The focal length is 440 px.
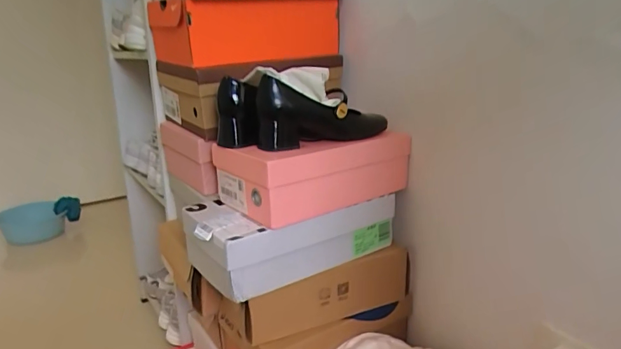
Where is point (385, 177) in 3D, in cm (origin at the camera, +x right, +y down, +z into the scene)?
(12.7, 0.5, 73.5)

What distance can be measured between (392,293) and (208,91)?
0.479 metres

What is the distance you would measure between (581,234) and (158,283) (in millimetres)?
1094

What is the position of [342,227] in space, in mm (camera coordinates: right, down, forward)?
(51, 84, 697)

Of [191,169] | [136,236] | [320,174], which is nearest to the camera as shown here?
[320,174]

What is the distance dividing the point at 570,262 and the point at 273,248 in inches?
20.96

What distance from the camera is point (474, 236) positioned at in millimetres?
845

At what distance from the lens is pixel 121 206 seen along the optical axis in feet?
7.416

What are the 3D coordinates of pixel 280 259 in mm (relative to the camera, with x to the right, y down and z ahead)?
(-43, 123, 630)

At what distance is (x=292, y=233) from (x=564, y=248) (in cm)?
49.5

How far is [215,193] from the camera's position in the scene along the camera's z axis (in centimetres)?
75.8

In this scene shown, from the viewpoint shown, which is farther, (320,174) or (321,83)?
(321,83)

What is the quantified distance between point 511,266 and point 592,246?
137 millimetres

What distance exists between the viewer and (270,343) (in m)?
0.681

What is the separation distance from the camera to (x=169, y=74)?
0.834m

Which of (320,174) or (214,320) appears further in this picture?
(214,320)

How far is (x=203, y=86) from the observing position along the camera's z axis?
0.734 m

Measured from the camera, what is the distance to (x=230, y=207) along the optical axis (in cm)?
70.0

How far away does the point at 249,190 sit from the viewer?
640 mm

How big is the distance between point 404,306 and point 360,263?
14.4 cm

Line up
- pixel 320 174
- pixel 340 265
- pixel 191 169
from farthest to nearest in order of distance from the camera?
pixel 191 169 → pixel 340 265 → pixel 320 174

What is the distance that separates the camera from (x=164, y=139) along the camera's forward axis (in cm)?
89.6

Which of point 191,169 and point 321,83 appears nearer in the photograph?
point 321,83
